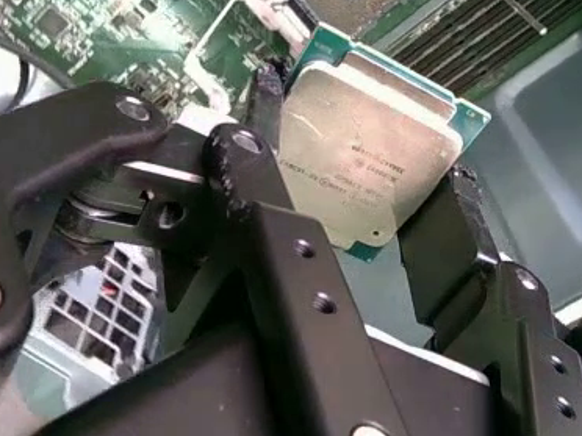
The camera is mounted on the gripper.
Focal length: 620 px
Operator: Report the depth value at the cpu at pixel (362, 150). Answer in a sentence.
Robot: I'd say 14.3 cm.
Operator: Measure the cpu at pixel (362, 150) to the spot at pixel (426, 25), straight line. Answer in a sentence.
Robot: I'd say 16.6 cm.
Operator: Say which is more distant from the camera: the spot at pixel (308, 11) or the spot at pixel (251, 361). Answer in a sentence.
Robot: It would be the spot at pixel (308, 11).
